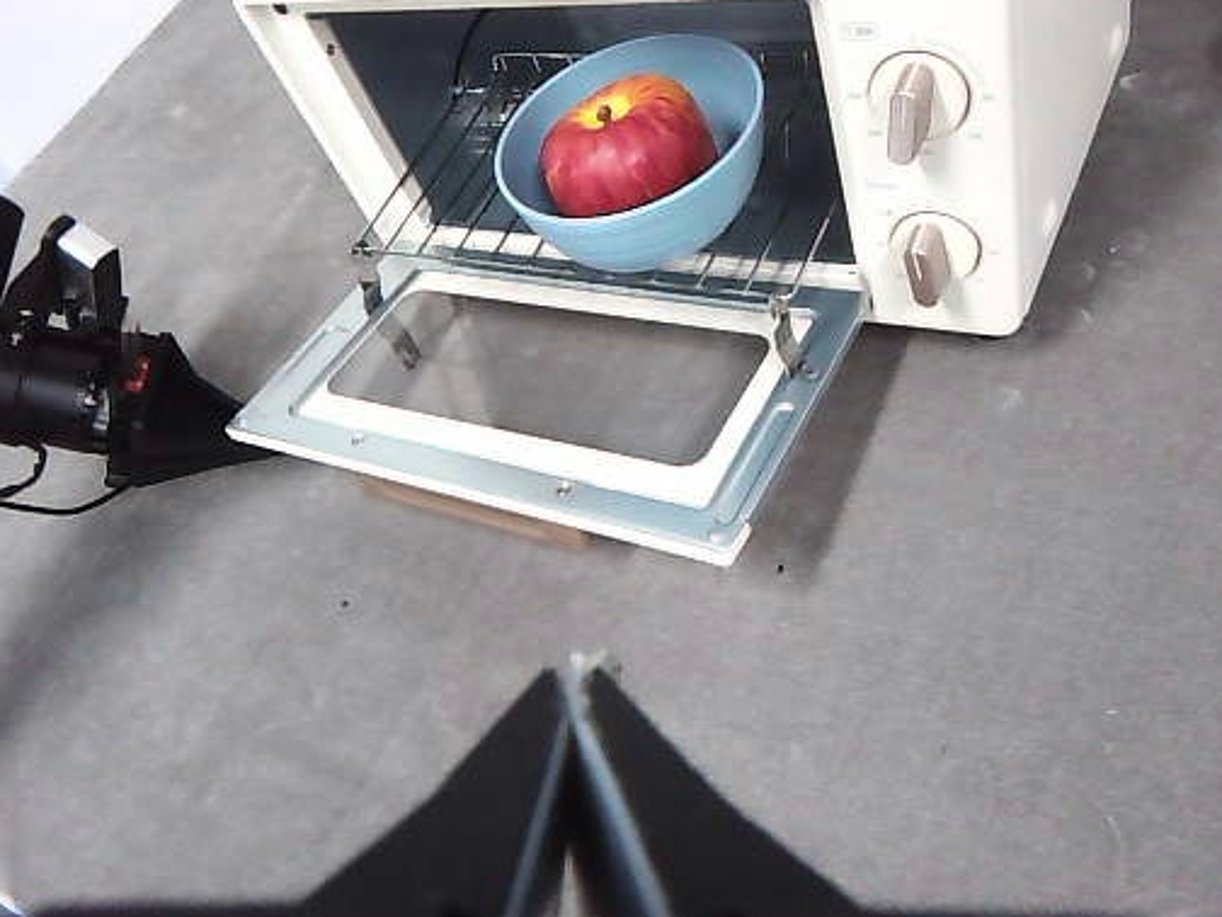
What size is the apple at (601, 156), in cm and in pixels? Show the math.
Actual span ≈ 7.2 cm
Edges: (546, 185), (699, 108)
Span in pixels = √((699 - 546)² + (185 - 108)²) = 171 px
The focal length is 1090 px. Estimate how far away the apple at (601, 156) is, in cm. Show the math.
Depth = focal length · actual span / span in pixels = 1090 · 7.2 / 171 = 45.9 cm
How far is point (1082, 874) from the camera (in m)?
0.373
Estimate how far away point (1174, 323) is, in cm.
48.4
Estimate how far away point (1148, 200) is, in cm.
52.9
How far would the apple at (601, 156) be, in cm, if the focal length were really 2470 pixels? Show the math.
Depth = focal length · actual span / span in pixels = 2470 · 7.2 / 171 = 104.0 cm
